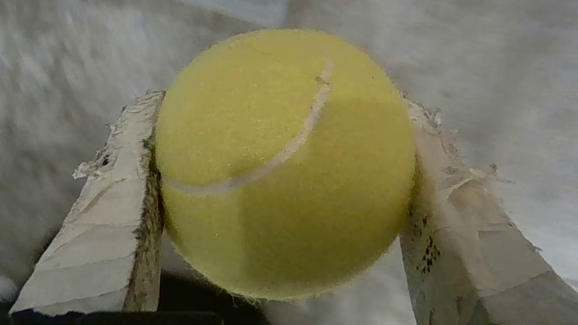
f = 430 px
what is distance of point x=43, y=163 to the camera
570 millimetres

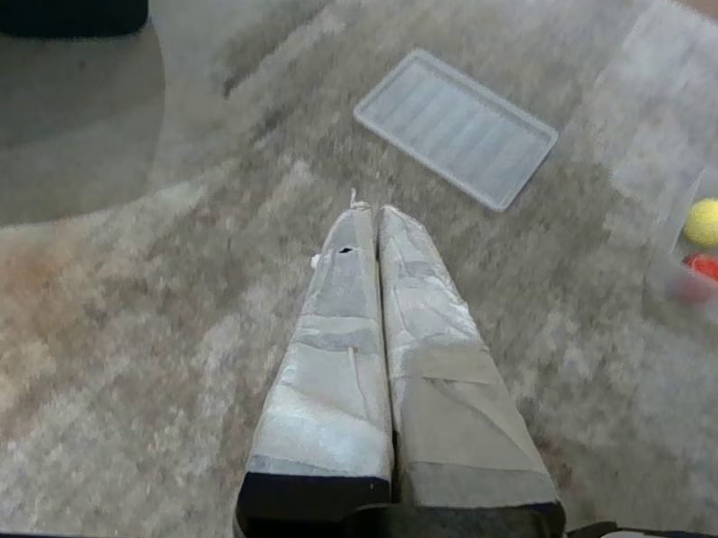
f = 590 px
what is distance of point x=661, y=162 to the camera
944 millimetres

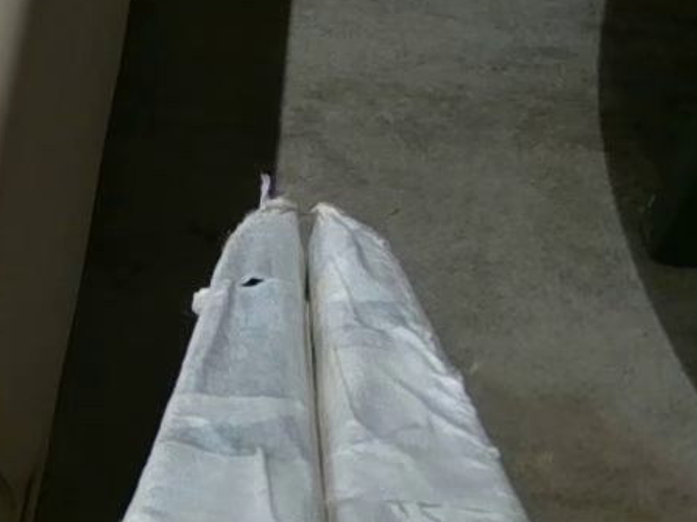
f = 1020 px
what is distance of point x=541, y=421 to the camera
764 millimetres

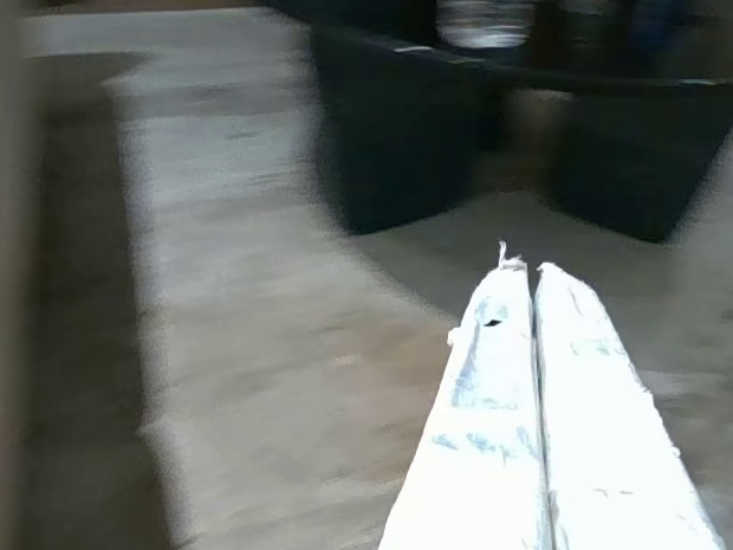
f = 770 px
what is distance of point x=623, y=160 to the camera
1187 millimetres

